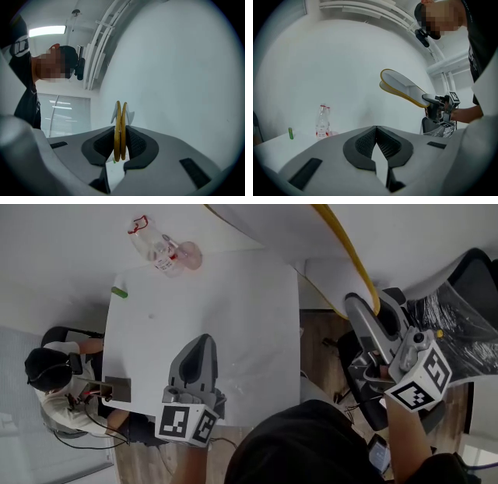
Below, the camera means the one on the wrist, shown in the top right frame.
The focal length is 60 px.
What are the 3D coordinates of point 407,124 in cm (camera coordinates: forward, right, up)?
(59.9, 38.5, -31.7)

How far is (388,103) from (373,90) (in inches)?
7.38

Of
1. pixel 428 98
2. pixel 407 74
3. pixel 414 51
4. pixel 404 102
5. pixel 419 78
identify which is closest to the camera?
pixel 428 98

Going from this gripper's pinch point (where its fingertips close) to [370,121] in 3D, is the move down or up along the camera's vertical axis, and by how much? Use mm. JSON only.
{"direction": "down", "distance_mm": 150}

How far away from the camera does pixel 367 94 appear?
48.1cm

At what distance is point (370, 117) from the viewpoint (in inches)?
18.34

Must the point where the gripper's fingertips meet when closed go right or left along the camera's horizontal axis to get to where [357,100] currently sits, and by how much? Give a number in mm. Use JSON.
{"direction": "left", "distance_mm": 148}

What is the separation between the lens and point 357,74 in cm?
47.0

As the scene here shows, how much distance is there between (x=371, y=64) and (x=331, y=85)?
0.410 meters

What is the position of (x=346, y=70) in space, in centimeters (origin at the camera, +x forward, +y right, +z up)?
(44.2, -24.4, 23.6)

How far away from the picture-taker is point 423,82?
87.1cm

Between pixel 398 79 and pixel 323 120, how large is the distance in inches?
20.27

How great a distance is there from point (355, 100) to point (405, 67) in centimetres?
79.6

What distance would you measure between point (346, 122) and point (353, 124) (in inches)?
2.05

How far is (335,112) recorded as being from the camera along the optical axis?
0.376m

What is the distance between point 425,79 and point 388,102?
3.474 feet

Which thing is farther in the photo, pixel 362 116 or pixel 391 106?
pixel 391 106

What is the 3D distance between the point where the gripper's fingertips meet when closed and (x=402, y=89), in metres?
0.177

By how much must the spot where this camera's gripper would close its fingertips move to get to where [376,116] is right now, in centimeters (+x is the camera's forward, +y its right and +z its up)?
(37.5, 0.5, -11.1)

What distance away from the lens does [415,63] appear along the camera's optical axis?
0.878 metres

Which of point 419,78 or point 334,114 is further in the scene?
point 419,78

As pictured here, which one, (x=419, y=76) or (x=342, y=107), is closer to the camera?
(x=342, y=107)

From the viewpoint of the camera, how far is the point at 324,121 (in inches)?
12.15

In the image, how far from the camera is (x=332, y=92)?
382 millimetres

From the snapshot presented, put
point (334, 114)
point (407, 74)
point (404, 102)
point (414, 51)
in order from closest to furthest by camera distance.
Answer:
point (334, 114)
point (404, 102)
point (407, 74)
point (414, 51)

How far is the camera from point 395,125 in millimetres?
539

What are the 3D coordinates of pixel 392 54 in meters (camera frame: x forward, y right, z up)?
(0.670, 0.230, 0.598)
